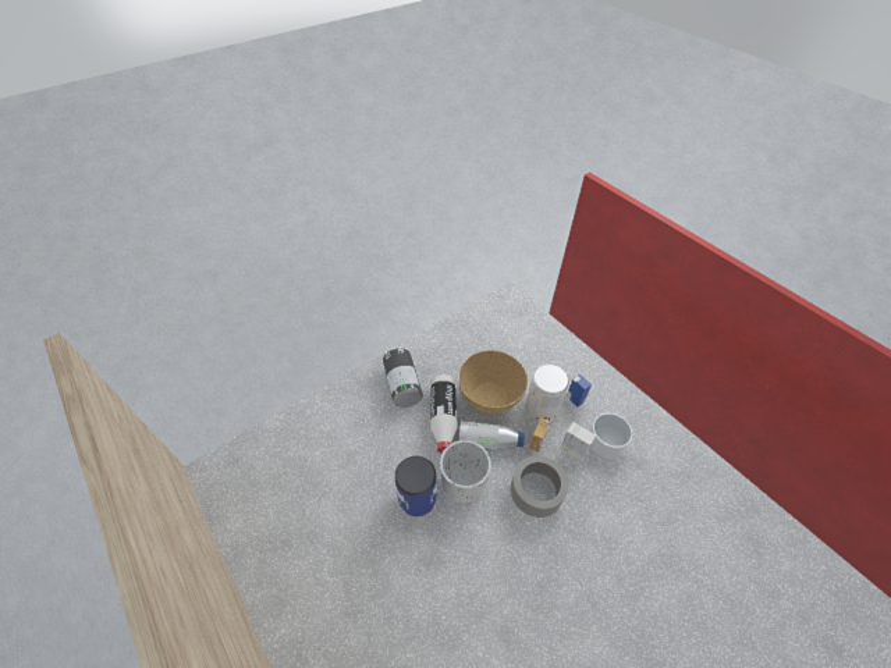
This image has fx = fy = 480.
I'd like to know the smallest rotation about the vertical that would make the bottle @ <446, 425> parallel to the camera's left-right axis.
around 89 degrees

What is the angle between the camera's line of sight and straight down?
around 40 degrees

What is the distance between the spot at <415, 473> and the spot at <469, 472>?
around 15.5 centimeters

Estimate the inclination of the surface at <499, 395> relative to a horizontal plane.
around 2 degrees

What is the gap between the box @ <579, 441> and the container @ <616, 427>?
around 1.2 centimeters

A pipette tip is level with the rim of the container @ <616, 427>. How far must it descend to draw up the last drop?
around 4.7 centimeters

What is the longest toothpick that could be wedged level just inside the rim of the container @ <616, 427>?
around 7.3 centimeters

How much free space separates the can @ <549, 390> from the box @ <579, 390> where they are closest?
around 2.5 centimeters

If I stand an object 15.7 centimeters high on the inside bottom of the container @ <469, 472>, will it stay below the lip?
no

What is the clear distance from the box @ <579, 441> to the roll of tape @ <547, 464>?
around 5.5 centimeters

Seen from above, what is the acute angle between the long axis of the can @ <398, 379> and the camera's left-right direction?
around 74 degrees

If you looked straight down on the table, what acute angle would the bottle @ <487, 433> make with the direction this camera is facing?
around 84 degrees

